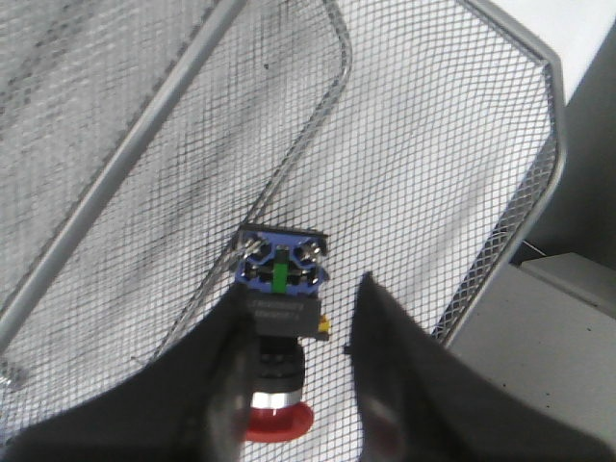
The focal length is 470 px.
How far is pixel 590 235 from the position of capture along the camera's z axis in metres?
0.988

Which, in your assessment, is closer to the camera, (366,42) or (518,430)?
(518,430)

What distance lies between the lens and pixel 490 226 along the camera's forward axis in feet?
0.961

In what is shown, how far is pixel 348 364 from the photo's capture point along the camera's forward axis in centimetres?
29.0

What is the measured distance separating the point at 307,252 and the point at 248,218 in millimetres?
118

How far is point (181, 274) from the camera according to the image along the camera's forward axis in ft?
0.905

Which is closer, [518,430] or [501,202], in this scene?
[518,430]

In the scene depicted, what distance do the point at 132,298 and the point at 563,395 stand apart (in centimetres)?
57.9

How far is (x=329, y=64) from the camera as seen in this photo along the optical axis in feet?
0.935

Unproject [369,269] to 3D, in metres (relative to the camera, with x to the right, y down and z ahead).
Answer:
(0.037, 0.036, 0.288)

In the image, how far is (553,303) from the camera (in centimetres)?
69.9

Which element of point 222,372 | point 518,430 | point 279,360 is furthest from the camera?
point 279,360

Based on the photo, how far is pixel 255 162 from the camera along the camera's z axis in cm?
28.0

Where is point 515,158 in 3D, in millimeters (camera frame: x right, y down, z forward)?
(129, -32, 295)

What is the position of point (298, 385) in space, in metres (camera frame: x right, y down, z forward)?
(-0.003, 0.062, 0.166)

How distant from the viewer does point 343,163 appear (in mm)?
287

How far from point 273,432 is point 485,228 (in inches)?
7.30

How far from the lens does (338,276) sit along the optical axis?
28.7 centimetres

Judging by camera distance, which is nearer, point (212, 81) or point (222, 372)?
point (222, 372)

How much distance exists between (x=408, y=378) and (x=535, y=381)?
67.9 cm

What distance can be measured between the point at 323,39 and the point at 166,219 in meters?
0.141

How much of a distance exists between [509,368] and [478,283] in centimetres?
57.9

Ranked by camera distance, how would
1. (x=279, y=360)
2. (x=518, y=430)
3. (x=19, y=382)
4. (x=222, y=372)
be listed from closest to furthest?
(x=518, y=430)
(x=222, y=372)
(x=279, y=360)
(x=19, y=382)
